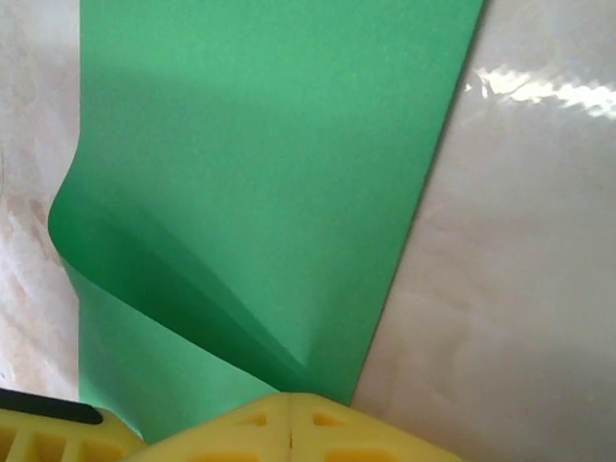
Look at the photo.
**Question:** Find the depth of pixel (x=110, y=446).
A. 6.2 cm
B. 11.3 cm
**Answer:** B

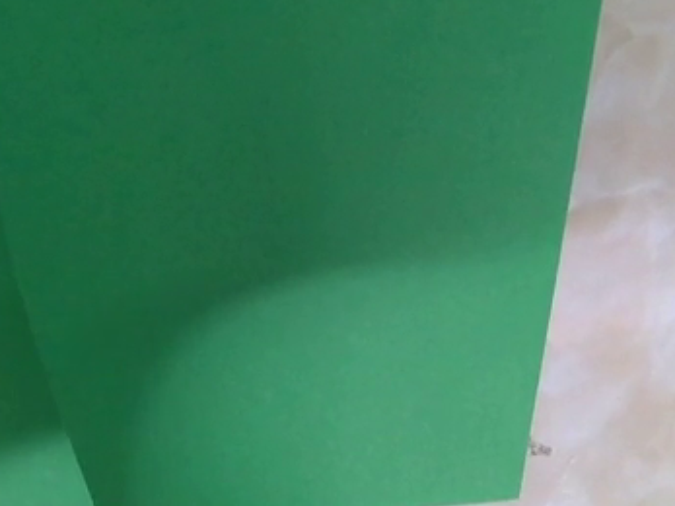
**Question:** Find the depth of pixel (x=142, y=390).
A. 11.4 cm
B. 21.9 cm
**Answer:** A

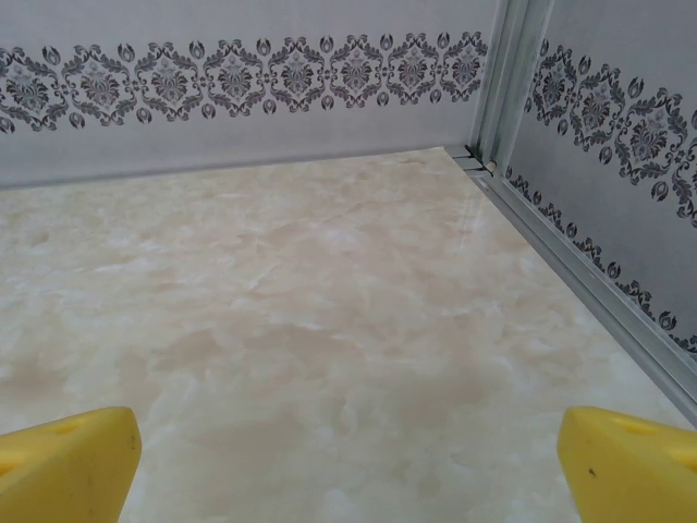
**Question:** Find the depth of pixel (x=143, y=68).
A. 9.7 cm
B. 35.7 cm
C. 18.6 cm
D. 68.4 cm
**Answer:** B

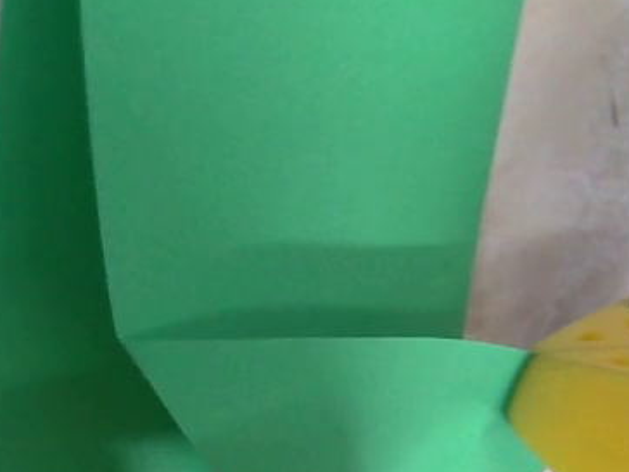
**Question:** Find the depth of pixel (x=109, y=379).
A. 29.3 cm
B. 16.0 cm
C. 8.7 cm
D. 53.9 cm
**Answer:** C

